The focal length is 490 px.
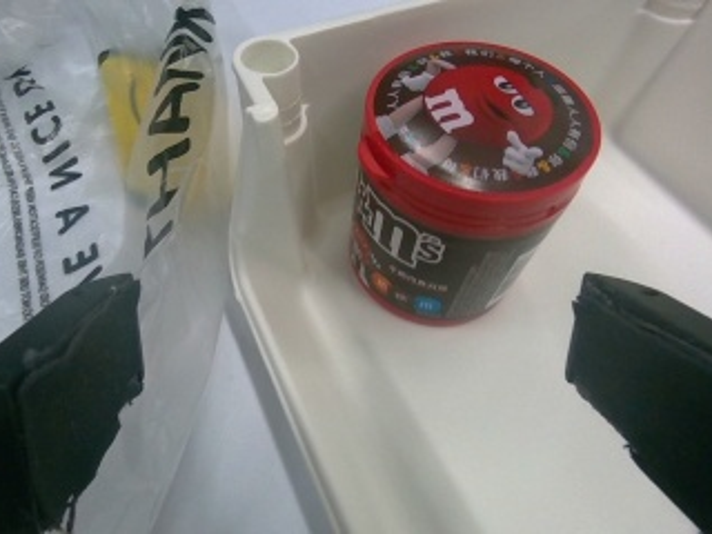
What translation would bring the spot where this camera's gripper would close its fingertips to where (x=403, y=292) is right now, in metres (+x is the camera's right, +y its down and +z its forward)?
(0.017, 0.002, 0.054)

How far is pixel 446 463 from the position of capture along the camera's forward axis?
158 mm

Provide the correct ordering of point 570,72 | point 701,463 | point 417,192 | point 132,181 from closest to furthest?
point 701,463
point 417,192
point 132,181
point 570,72

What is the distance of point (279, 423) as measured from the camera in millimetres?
159

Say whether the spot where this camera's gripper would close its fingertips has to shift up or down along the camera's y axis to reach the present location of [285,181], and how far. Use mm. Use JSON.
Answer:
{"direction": "up", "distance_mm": 31}

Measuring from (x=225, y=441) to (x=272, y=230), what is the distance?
2.78 inches

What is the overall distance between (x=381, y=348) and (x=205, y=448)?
0.069m

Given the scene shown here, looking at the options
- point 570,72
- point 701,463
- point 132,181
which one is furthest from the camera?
point 570,72

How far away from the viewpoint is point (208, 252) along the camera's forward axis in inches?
6.04

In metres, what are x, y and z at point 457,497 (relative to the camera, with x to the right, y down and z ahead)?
(0.031, 0.072, 0.153)

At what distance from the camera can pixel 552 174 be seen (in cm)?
12.5

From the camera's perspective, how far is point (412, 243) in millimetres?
143

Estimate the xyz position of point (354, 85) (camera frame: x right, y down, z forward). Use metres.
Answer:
(-0.001, -0.061, 0.163)

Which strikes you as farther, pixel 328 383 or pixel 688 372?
pixel 328 383

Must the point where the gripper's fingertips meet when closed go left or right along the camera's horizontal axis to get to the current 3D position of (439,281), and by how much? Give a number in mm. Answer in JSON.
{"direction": "right", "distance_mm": 27}

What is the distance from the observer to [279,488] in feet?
0.489

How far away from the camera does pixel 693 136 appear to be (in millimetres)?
215

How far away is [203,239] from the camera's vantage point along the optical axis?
15.0 centimetres

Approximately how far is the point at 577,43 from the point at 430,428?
161 mm

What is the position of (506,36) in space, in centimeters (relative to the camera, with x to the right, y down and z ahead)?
(5.4, -8.3, 17.9)

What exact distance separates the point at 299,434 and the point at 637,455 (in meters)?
0.082

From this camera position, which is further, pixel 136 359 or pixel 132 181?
pixel 132 181

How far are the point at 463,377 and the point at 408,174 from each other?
0.271ft

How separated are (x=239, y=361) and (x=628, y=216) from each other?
6.88 inches

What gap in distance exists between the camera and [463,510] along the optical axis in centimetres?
15.1

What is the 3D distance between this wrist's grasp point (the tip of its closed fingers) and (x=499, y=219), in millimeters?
44

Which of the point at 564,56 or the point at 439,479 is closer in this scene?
the point at 439,479
